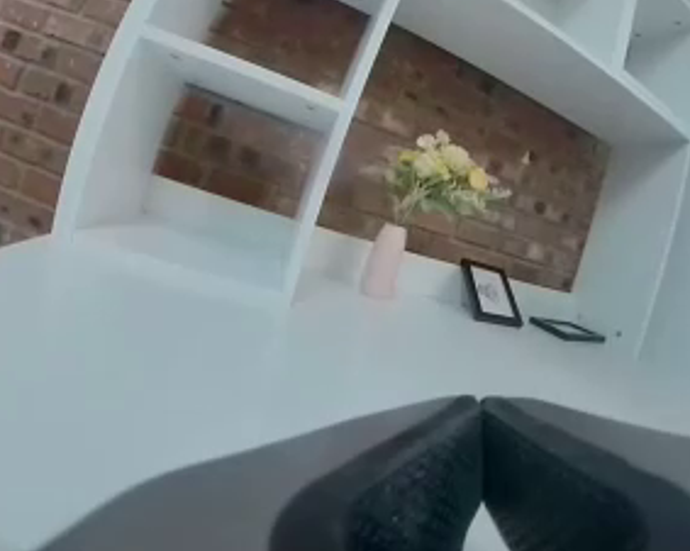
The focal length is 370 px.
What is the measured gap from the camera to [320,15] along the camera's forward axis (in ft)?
2.10

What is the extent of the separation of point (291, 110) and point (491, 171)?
1.614ft

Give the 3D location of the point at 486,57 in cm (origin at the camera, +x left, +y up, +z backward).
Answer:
(-25.1, 42.1, -59.1)

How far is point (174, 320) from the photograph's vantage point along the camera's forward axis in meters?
0.34

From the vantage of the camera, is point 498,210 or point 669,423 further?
point 498,210

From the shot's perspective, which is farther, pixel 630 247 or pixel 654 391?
pixel 630 247

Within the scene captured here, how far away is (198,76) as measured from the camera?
1.620ft

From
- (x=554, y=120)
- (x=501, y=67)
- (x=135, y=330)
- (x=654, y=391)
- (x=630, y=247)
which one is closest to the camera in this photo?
(x=135, y=330)

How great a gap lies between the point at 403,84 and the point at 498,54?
0.21 m

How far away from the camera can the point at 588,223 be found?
870 millimetres

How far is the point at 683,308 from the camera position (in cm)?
72.5

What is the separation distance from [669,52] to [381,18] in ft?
2.52

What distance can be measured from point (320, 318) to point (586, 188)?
32.80 inches

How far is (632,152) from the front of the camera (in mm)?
666

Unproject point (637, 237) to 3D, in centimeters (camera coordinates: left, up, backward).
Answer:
(-63.3, 6.4, -63.5)

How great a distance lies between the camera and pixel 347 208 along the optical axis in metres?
0.75

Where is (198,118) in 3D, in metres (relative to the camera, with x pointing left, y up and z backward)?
(0.283, 0.277, -0.663)

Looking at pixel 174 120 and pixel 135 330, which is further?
pixel 174 120

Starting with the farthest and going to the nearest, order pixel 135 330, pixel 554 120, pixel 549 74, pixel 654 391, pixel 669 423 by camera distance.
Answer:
pixel 554 120 > pixel 549 74 > pixel 654 391 > pixel 669 423 > pixel 135 330

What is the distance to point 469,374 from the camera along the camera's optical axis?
0.39 m

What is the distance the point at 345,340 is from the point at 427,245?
0.45 metres

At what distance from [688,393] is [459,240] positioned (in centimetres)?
56.6

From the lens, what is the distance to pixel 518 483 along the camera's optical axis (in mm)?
82
